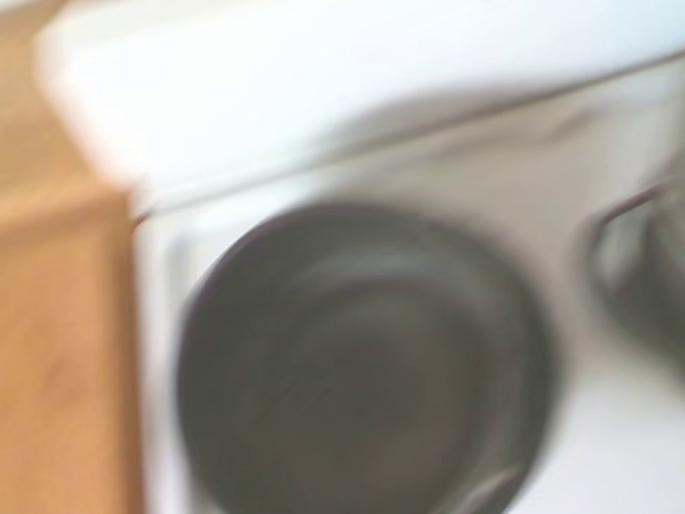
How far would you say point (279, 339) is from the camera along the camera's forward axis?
48.4cm

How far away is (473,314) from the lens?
1.491ft

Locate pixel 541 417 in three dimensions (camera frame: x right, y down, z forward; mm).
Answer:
(106, 86, 421)

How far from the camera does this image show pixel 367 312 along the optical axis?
0.48m

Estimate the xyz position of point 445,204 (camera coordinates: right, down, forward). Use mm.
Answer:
(65, -33, 501)

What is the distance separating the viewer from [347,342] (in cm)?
47.7

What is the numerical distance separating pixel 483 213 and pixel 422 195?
4.1cm

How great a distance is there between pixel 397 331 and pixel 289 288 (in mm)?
71

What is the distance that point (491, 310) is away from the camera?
0.45 m

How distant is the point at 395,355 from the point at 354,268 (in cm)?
5.8

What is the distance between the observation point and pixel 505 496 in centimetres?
41.2

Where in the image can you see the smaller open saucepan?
(360, 380)

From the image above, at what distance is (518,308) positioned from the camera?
43.5cm

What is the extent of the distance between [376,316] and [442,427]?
0.08m

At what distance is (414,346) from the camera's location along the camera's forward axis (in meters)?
0.47
